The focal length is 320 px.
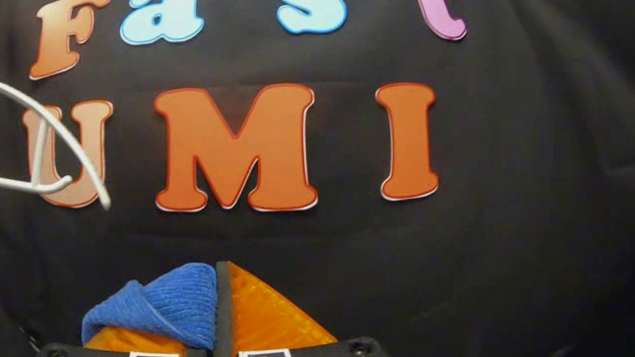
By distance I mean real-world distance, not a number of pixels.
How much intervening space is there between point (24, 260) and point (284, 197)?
0.843m

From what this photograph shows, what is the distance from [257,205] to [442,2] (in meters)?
0.909

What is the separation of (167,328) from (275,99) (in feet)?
2.338

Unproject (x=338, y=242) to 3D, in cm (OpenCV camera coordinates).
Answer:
(5.9, 18.0, 78.5)

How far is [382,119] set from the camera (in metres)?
0.793

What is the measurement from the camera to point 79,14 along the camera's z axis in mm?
638

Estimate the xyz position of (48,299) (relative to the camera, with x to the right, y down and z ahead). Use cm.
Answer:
(-75.9, 49.1, 65.8)

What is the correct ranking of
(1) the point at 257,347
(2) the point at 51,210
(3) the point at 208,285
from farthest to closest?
(2) the point at 51,210
(3) the point at 208,285
(1) the point at 257,347

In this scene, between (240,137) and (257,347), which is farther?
(240,137)

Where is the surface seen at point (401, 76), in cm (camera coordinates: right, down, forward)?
(24.2, -29.2, 80.0)

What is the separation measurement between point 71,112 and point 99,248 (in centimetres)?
44.6

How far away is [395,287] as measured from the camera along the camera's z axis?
0.818m

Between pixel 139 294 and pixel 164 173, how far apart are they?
682 millimetres

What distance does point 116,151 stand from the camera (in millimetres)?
682

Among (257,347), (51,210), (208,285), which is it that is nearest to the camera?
(257,347)

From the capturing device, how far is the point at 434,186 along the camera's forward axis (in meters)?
0.826

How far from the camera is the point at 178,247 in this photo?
2.356 ft

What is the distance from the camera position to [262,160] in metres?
0.742

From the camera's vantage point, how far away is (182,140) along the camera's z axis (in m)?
0.707

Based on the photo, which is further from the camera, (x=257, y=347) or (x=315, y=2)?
(x=315, y=2)

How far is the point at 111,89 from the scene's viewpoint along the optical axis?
671mm

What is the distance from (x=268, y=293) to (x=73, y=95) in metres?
0.888

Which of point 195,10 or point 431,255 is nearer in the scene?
point 195,10
